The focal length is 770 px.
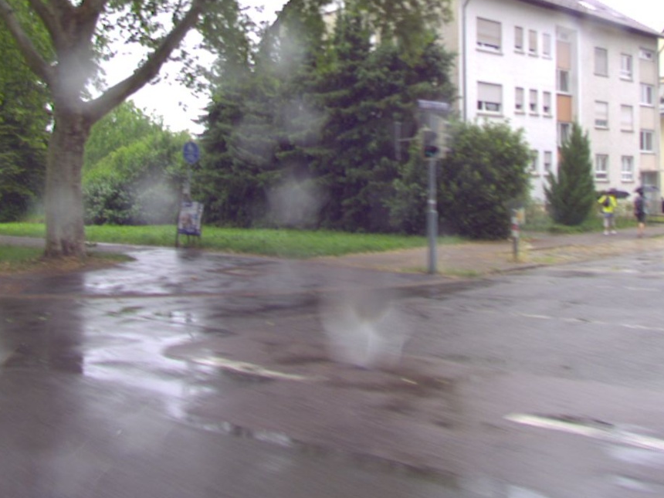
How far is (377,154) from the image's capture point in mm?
28493

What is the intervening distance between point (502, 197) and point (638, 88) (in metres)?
23.9

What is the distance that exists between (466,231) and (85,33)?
535 inches

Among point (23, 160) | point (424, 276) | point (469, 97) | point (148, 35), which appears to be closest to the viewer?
point (424, 276)

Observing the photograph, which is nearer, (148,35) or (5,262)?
(5,262)

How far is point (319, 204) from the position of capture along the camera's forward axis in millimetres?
30403

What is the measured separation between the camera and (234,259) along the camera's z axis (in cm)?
1874

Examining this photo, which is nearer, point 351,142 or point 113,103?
point 113,103

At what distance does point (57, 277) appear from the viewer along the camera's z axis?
15003 millimetres

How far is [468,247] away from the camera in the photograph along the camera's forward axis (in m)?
22.8

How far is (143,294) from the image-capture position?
1313 cm

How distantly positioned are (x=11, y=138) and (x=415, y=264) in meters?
36.4

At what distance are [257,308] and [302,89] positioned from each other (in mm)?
22172

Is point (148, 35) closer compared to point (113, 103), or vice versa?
point (113, 103)

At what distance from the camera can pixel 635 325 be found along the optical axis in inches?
363

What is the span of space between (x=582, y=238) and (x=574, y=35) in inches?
625

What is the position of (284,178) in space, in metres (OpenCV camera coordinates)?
(-2.00, -2.83, 31.81)

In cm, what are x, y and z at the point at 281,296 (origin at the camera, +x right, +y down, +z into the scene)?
(-88, 77, 1320)

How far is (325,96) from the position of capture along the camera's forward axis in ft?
103

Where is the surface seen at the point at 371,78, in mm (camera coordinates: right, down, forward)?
(1452, -6160, 28317)

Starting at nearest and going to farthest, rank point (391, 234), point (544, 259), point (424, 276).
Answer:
point (424, 276), point (544, 259), point (391, 234)

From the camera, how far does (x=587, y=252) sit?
22.6 m

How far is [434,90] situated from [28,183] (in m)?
30.0
